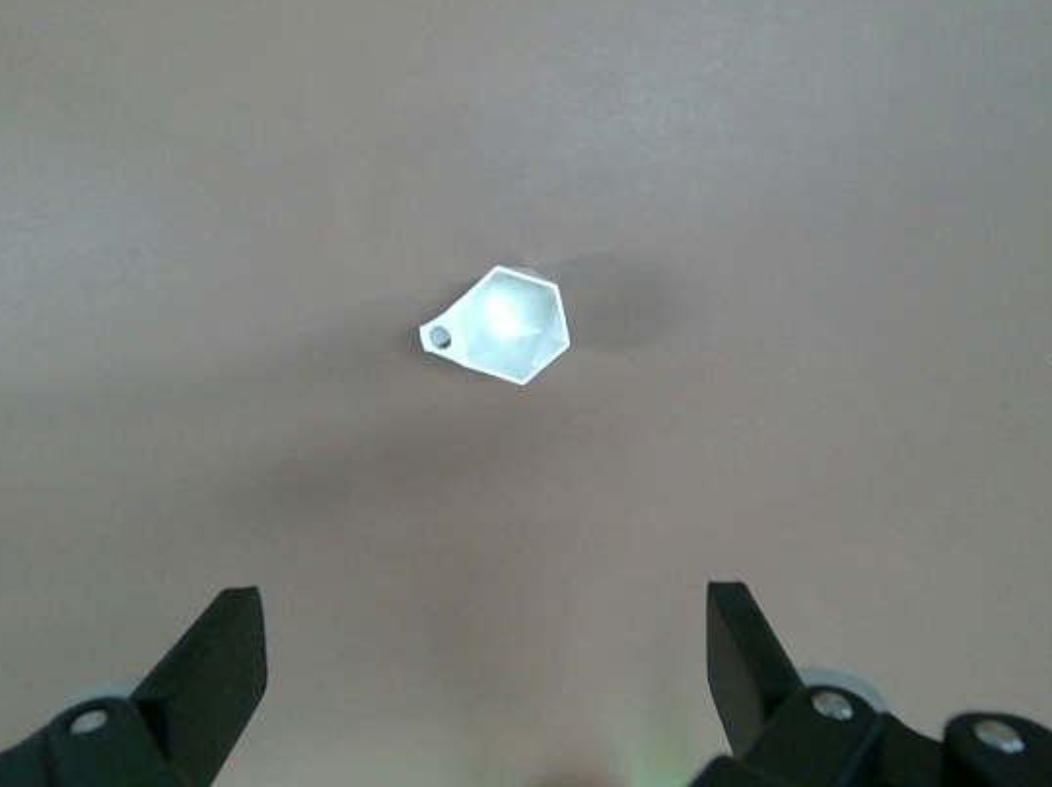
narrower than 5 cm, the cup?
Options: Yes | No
No
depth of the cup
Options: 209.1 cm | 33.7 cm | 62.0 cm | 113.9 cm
62.0 cm
